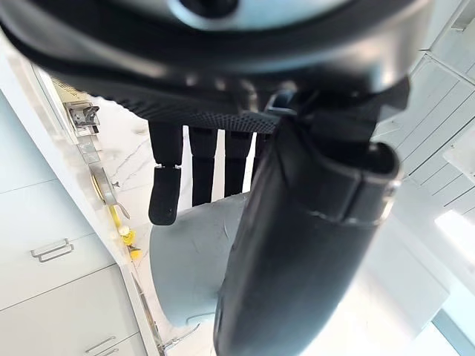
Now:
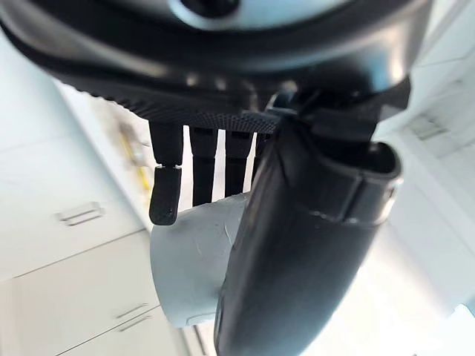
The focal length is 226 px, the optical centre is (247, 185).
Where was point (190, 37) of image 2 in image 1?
on the gripper
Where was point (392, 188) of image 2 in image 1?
on the gripper
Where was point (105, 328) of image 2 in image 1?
out of view
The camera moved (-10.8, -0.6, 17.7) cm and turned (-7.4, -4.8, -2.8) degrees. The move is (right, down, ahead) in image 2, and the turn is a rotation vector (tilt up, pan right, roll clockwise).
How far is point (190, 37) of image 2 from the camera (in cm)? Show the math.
In image 1: it moves with the camera, so can't triangulate
Depth ≈ 4.7 cm
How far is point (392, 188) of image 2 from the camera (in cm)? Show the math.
In image 1: it moves with the camera, so can't triangulate
Depth ≈ 5.5 cm
